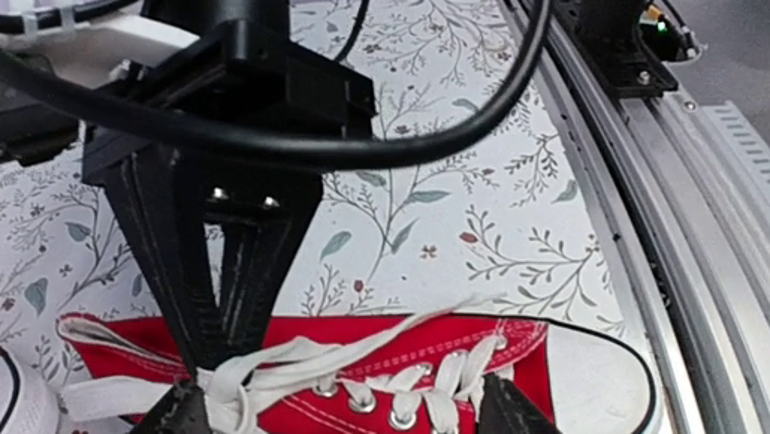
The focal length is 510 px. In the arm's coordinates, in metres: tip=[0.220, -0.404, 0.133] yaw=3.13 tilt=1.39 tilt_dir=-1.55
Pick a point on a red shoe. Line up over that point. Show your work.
Red shoe: pixel (374, 397)
Spot straight below the gripper: below the image
Gap right in the image ≈ 0.001 m
Gap up in the image ≈ 0.039 m
Image right, in the arm's axes = (cos(yaw), sin(yaw)) = (cos(3.13), sin(3.13)) = (-1.000, 0.012)
Image up, in the arm's axes = (-sin(yaw), cos(yaw)) = (-0.012, -1.000)
Move = gap right · image right + gap up · image up = 0.001 · (-1.000, 0.012) + 0.039 · (-0.012, -1.000) = (-0.001, -0.039) m
Goal = tip + move = (0.220, -0.404) + (-0.001, -0.039) = (0.219, -0.443) m
Length of the move = √((-0.001)² + (-0.039)²) = 0.039 m
Already lined up (within 0.02 m)? 0.039 ≥ 0.02, so no
